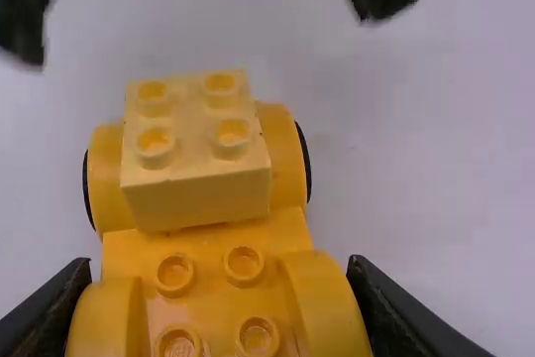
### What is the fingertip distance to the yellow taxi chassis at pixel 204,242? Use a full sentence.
The yellow taxi chassis at pixel 204,242 lies roughly 1 centimetre from the fingertips.

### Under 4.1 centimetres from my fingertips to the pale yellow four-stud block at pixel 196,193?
yes

